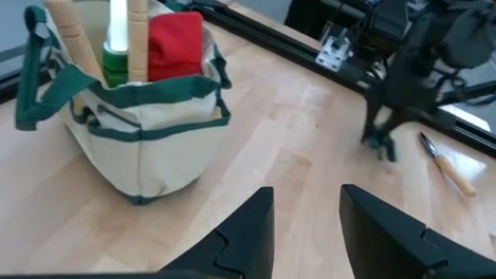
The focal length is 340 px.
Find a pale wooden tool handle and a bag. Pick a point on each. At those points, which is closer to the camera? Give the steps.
Pale wooden tool handle: at (465, 187), depth ~ 54.4 cm
Bag: at (146, 127), depth ~ 26.8 cm
Depths: 26.8 < 54.4
Answer: bag
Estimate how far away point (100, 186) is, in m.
0.342
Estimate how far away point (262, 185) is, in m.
0.421
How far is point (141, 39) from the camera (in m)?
0.293
